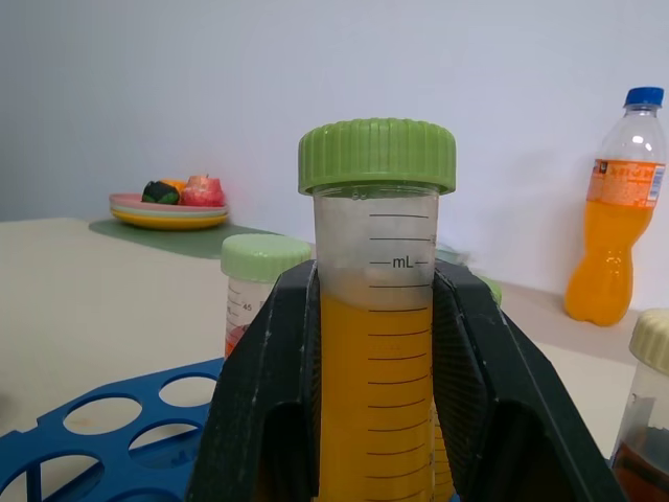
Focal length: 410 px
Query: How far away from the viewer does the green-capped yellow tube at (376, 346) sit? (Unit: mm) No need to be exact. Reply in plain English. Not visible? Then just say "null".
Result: That's 82 millimetres.
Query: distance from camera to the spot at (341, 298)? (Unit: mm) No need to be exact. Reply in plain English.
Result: I'd estimate 85 millimetres.
